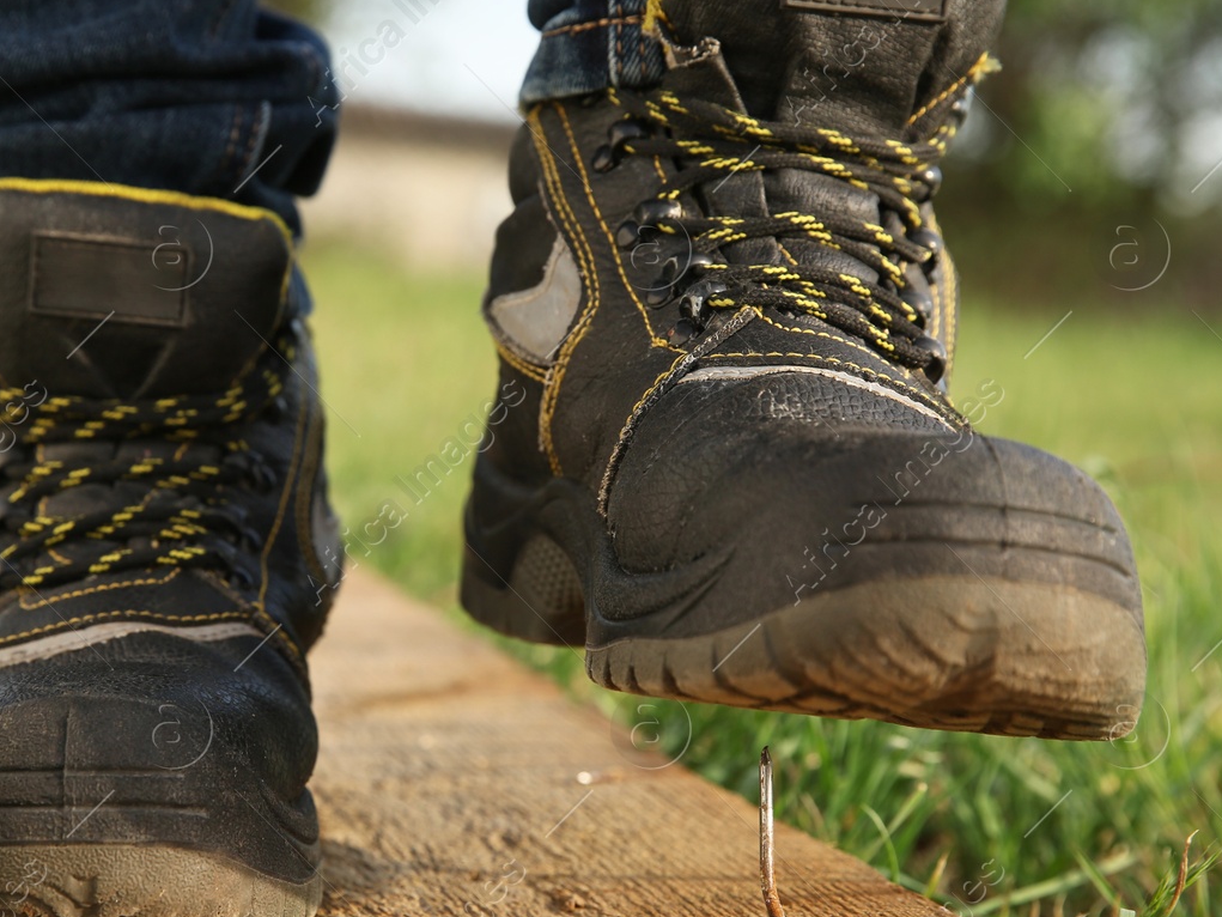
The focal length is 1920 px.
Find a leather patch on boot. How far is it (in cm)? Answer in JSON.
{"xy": [108, 279], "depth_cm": 51.7}
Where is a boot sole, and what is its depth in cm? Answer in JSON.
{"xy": [857, 647], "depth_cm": 39.1}
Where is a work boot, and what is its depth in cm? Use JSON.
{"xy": [108, 588], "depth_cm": 49.8}
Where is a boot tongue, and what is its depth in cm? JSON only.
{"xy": [117, 286], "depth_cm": 51.8}
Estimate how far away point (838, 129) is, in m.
0.483
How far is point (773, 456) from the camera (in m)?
0.425
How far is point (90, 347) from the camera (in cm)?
52.0
